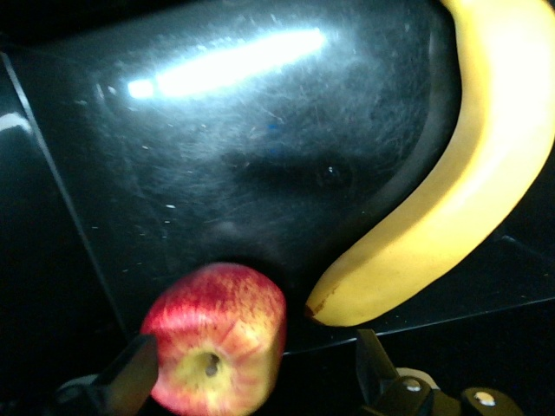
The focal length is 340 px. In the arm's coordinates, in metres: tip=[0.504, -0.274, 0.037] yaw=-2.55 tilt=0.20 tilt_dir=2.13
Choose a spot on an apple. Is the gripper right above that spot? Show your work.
Apple: at (217, 338)
Spot straight below the gripper: (259, 338)
Gap right in the picture ~ -0.017 m
Gap up in the picture ~ 0.013 m
Picture right, in the arm's axes = (cos(yaw), sin(yaw)) = (cos(-2.55), sin(-2.55)) = (-0.830, -0.558)
Picture up, in the arm's axes = (-sin(yaw), cos(yaw)) = (0.558, -0.830)
Move = gap right * picture right + gap up * picture up = -0.017 * (-0.830, -0.558) + 0.013 * (0.558, -0.830) = (0.021, -0.001) m
Goal = tip + move = (0.504, -0.274) + (0.021, -0.001) = (0.525, -0.275) m
Distance to move = sqrt(0.021**2 + (-0.001)**2) = 0.021 m
Lined up (within 0.02 m)? 0.021 >= 0.02, so no
